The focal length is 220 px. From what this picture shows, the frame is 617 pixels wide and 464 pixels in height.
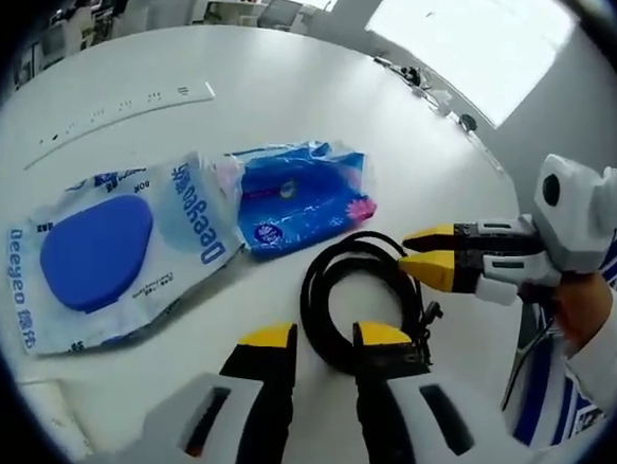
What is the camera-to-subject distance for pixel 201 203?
13.0 centimetres

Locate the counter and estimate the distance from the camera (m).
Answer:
(298, 101), 0.299 m

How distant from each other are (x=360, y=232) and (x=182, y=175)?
159mm

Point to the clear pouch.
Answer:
(107, 249)

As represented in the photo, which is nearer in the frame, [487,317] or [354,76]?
[487,317]

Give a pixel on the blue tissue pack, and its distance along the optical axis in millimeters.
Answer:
[298,191], 184 millimeters

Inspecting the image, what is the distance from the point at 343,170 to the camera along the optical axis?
20.4cm

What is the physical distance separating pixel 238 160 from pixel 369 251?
5.66 inches

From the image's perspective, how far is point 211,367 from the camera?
0.107 m

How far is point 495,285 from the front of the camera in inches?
4.08

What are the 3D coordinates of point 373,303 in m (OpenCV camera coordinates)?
(0.052, 0.059, 0.170)

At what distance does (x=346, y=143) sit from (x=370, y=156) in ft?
0.127

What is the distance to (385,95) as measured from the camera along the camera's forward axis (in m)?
0.517

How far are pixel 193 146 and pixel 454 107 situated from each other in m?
2.148

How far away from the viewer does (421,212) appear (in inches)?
10.44

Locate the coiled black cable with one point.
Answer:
(361, 297)

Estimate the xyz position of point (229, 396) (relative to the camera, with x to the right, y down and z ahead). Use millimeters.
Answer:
(-25, 49, 50)

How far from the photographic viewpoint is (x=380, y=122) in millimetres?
376

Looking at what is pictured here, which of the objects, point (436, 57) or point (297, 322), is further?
point (436, 57)

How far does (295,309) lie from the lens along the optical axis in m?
0.147

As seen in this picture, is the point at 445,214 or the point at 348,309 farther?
the point at 445,214
